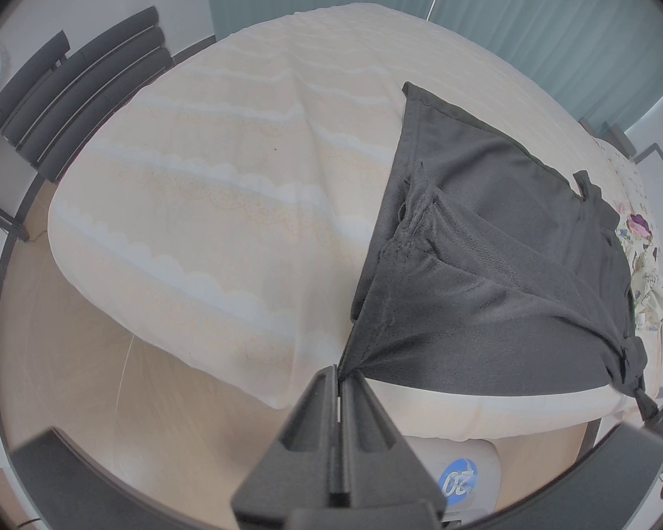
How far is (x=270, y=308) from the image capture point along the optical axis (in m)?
0.110

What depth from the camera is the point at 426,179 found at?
5.46 inches

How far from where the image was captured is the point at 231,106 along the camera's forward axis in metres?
0.159

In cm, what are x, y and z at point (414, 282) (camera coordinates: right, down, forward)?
(5.1, 1.1, 12.0)

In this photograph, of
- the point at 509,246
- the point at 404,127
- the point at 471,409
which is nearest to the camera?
the point at 471,409

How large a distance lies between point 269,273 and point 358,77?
0.261m

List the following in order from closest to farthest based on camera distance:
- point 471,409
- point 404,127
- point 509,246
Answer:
point 471,409 < point 509,246 < point 404,127

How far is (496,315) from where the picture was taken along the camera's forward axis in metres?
0.122

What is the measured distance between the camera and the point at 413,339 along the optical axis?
0.370 ft

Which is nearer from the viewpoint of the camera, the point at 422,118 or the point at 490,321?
the point at 490,321

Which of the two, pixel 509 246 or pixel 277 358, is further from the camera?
pixel 509 246

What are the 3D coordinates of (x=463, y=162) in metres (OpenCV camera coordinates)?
(0.119, -0.093, 0.152)

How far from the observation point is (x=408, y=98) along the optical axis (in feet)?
0.573

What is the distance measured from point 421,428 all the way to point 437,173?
0.186 meters

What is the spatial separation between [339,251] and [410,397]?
0.100 meters

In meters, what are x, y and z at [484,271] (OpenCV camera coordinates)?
(0.113, 0.005, 0.129)

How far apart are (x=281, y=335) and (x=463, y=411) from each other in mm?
131

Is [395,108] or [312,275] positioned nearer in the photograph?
[312,275]

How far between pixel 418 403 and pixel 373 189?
0.477ft

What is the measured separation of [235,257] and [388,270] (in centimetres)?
9.1

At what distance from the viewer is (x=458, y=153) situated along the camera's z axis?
0.155 metres

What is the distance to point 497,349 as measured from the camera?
117 mm

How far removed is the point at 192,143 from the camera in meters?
0.140
